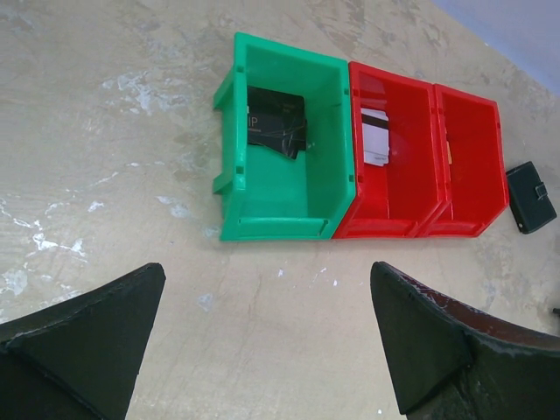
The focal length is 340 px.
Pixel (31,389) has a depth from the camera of 7.0 cm.
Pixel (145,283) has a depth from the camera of 12.9 cm.
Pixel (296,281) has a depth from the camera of 37.6 cm.
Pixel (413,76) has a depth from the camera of 49.8 cm.
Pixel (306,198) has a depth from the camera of 39.4 cm.
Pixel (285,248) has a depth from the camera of 37.6 cm.
